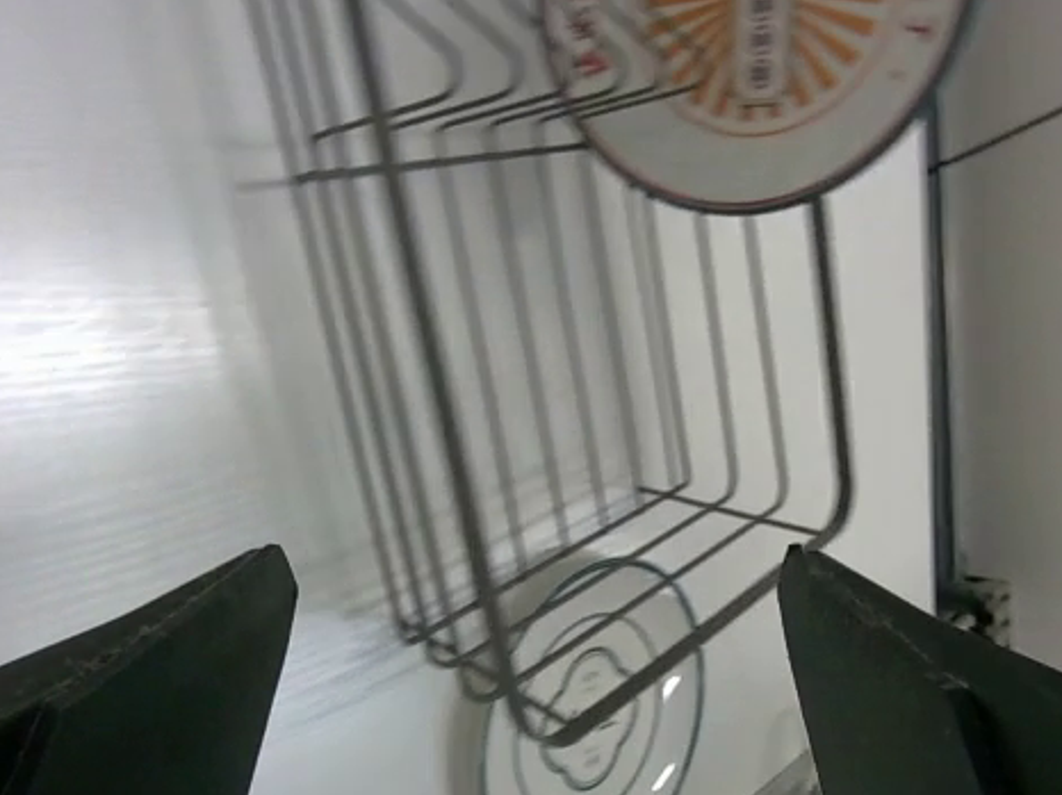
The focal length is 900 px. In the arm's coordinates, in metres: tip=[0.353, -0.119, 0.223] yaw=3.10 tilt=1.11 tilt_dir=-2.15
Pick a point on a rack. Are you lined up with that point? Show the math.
Rack: at (579, 363)
Going straight down, the gripper lands at: (85, 514)
Error right in the picture ~ 0.242 m
Error up in the picture ~ 0.069 m
Picture right, in the arm's axes = (cos(yaw), sin(yaw)) = (cos(3.10), sin(3.10)) = (-0.999, 0.042)
Picture up, in the arm's axes = (-sin(yaw), cos(yaw)) = (-0.042, -0.999)
Move = error right * picture right + error up * picture up = 0.242 * (-0.999, 0.042) + 0.069 * (-0.042, -0.999) = (-0.245, -0.059) m
Target = tip + move = (0.353, -0.119) + (-0.245, -0.059) = (0.108, -0.178) m
Length of the move = sqrt((-0.245)**2 + (-0.059)**2) = 0.252 m
Lined up (within 0.02 m)? 0.252 >= 0.02, so no
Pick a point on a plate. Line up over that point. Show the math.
Plate: at (773, 42)
Going straight down, the gripper lands at: (85, 514)
Error right in the picture ~ 0.240 m
Error up in the picture ~ 0.201 m
Picture right, in the arm's axes = (cos(yaw), sin(yaw)) = (cos(3.10), sin(3.10)) = (-0.999, 0.042)
Picture up, in the arm's axes = (-sin(yaw), cos(yaw)) = (-0.042, -0.999)
Move = error right * picture right + error up * picture up = 0.240 * (-0.999, 0.042) + 0.201 * (-0.042, -0.999) = (-0.248, -0.191) m
Target = tip + move = (0.353, -0.119) + (-0.248, -0.191) = (0.105, -0.310) m
Length of the move = sqrt((-0.248)**2 + (-0.191)**2) = 0.313 m
Lined up to begin with (within 0.02 m)? 0.313 >= 0.02, so no
